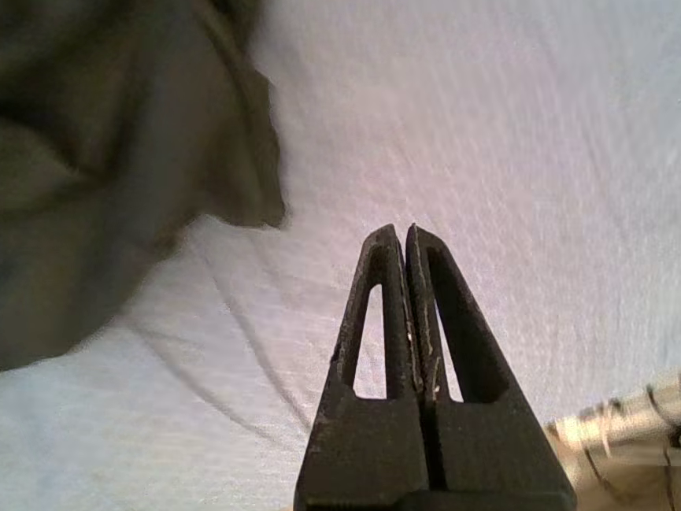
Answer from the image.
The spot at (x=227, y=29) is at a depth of 18 centimetres.
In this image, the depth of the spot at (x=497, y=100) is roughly 21 centimetres.
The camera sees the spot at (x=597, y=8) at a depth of 21 centimetres.
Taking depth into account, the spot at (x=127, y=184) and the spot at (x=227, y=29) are 7 centimetres apart.
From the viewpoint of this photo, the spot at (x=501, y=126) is 21 centimetres away.
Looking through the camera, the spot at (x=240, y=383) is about 22 centimetres away.
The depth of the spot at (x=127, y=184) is 19 centimetres.
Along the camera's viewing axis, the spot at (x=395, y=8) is 19 centimetres out.
